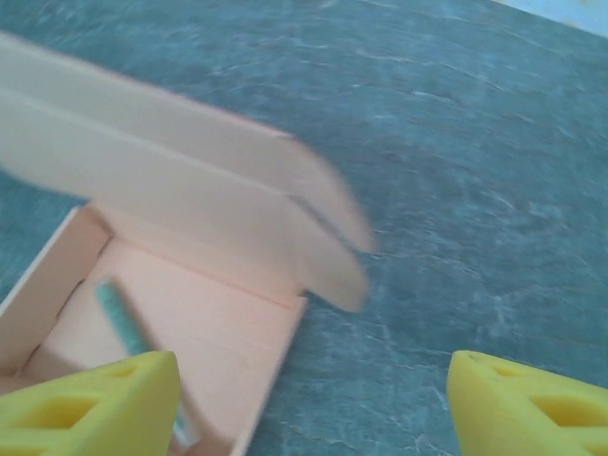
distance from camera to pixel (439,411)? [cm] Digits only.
23.6

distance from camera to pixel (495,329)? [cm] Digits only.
25.5

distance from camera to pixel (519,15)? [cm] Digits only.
38.0

